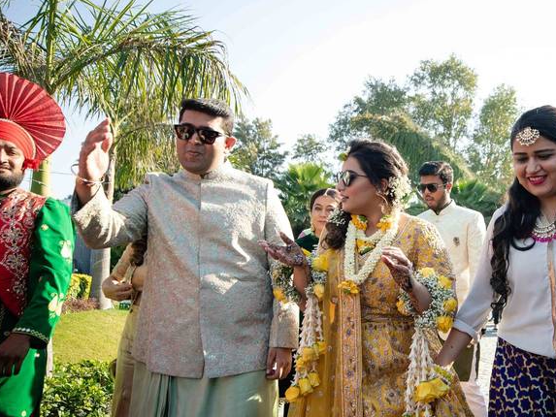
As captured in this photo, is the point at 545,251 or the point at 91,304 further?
the point at 91,304

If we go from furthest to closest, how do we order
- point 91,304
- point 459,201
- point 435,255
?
point 459,201 > point 91,304 > point 435,255

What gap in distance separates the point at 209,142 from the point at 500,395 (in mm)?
2203

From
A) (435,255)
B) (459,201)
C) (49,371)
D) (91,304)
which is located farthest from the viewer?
(459,201)

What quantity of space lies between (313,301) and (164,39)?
3863 mm

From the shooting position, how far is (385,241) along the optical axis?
11.3 feet

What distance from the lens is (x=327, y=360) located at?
3.41 m

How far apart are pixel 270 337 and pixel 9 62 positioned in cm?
396

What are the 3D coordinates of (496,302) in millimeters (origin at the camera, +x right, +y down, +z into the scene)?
(1146, 491, 2996)

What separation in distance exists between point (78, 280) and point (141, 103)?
12.3m

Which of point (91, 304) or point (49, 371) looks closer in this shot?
point (49, 371)

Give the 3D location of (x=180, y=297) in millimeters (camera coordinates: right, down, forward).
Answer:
(-568, 522, 3506)

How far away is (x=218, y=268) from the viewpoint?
11.7ft

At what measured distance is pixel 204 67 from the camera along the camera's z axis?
6.26 meters

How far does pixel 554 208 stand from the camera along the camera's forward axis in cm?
284

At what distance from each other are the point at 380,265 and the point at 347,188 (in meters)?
0.50

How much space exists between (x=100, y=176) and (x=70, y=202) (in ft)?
0.80

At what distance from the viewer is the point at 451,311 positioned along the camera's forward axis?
10.0 feet

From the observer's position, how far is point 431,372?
2.99 meters

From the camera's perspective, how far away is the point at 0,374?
8.99ft

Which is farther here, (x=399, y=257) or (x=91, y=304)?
(x=91, y=304)

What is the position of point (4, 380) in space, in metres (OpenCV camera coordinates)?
(-1.29, 0.82, 2.90)

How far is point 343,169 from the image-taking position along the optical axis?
11.7 feet
